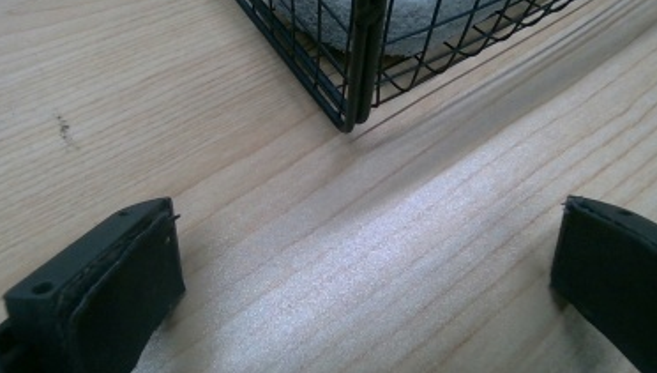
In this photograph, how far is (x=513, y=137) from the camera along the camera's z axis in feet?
0.38

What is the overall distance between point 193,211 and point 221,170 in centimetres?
1.4

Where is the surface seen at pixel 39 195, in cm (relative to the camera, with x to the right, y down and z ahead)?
(-8.2, 0.3, 10.7)

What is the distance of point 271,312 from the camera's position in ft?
0.31

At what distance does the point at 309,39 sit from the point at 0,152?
10.2cm

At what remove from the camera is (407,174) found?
0.363 feet

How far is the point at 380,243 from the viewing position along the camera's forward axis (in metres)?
0.10

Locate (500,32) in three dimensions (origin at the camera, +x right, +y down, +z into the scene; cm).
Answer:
(6.1, -5.5, 13.6)

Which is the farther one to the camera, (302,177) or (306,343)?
(302,177)

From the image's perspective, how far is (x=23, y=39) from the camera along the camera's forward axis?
135 mm

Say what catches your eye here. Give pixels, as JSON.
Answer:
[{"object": "wire basket", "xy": [354, 83]}]

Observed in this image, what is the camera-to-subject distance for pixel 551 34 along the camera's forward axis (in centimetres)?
13.7

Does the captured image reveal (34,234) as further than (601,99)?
No

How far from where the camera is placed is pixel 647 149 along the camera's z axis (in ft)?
0.38

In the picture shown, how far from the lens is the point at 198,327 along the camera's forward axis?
0.300 ft

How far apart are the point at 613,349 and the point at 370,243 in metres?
0.06

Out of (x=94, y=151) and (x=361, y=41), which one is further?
(x=94, y=151)

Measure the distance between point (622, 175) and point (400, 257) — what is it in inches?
2.77
